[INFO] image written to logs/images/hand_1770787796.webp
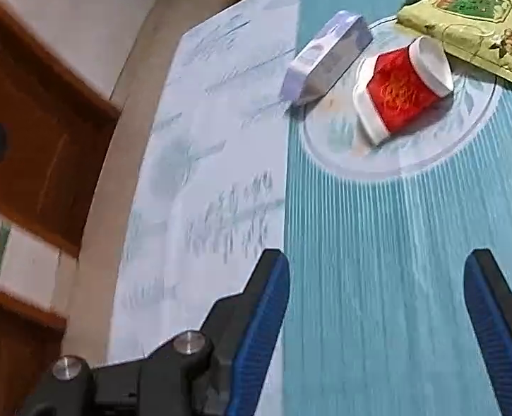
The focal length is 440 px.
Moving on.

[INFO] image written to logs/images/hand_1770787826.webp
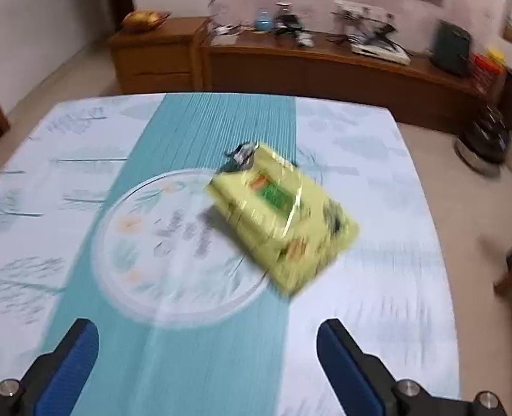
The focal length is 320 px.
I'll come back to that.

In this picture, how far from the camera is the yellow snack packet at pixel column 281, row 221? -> 301 mm
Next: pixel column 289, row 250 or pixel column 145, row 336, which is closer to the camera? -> pixel column 145, row 336
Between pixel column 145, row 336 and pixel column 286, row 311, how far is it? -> 127 mm
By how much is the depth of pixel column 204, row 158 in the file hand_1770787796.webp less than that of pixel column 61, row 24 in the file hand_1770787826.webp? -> 1585 mm
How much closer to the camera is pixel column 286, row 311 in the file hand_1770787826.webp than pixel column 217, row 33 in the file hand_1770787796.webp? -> 350 mm
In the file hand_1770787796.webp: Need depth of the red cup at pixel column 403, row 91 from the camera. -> 321 mm
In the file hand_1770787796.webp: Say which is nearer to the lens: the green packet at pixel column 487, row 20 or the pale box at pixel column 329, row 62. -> the green packet
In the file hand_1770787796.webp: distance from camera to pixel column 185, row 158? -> 515 mm
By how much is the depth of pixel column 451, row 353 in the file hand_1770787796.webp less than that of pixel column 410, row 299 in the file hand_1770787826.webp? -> 38 mm
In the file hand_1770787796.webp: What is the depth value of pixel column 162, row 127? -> 583 mm
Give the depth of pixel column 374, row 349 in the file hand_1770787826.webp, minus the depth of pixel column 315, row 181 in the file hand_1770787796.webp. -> -124 mm
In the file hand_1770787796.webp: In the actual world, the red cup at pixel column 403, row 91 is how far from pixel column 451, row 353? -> 204 mm
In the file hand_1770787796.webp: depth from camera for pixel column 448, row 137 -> 308 mm
